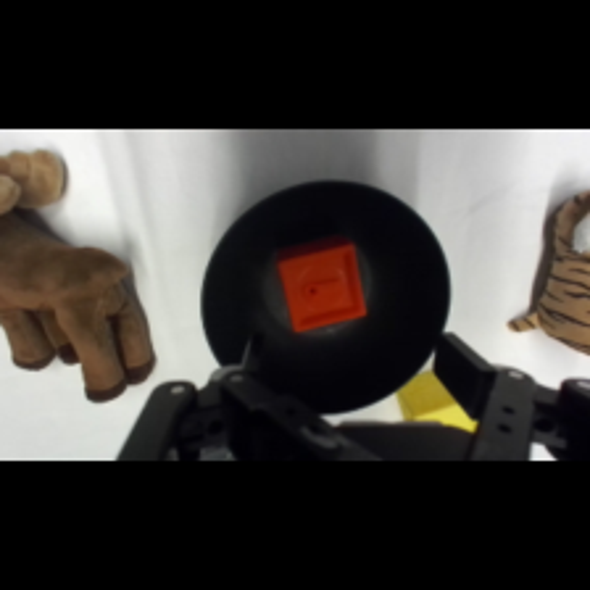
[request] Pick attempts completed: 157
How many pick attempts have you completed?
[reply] I have completed 157 pick attempts.
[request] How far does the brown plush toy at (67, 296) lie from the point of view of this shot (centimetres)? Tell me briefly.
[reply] Roughly 22.5cm from the viewpoint.
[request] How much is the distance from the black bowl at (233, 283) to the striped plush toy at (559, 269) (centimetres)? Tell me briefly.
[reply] Roughly 26.7cm in a straight line.
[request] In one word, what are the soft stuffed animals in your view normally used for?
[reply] Play
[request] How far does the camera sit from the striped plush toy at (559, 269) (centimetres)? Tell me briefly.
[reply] Close to 26.2cm.
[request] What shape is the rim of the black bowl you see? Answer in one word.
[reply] Round
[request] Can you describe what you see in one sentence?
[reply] A red block sits in a round black bowl on a white surface, with a brown plush toy on the left, a striped plush toy on the right and a yellow block partly hidden behind my gripper.
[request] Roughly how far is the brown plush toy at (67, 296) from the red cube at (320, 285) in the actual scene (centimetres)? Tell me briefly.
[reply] approx 17.9cm
